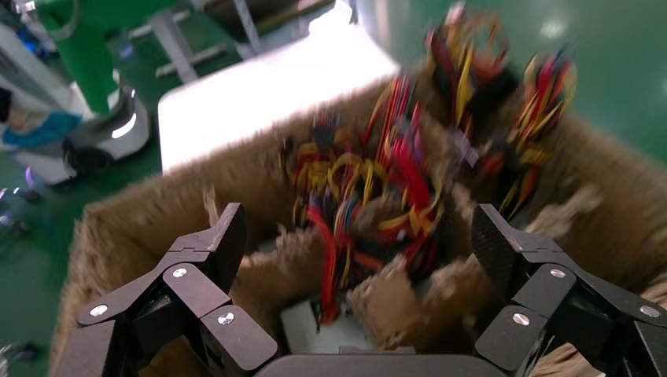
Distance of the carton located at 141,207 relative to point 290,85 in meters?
I get 0.592 m.
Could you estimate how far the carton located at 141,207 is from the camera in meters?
Maybe 0.306 m.
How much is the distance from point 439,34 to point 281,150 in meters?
My estimate is 0.190 m.
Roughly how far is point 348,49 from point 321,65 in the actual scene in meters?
Around 0.085 m, point to point.
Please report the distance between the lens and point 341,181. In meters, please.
Close to 0.294 m.
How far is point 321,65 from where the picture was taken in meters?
Looks like 0.854 m.
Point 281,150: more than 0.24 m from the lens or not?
Yes.
